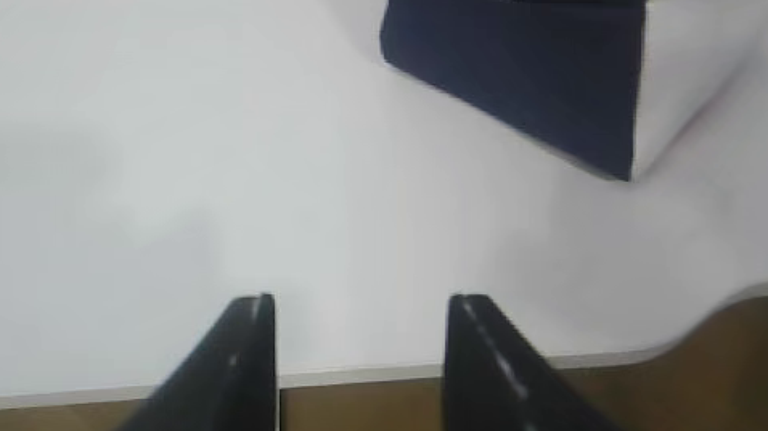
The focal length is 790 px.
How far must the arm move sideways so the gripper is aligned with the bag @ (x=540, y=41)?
6.5 cm to the right
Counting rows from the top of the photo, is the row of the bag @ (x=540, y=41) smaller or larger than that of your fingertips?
smaller
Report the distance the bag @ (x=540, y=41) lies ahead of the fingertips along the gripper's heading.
17.7 cm
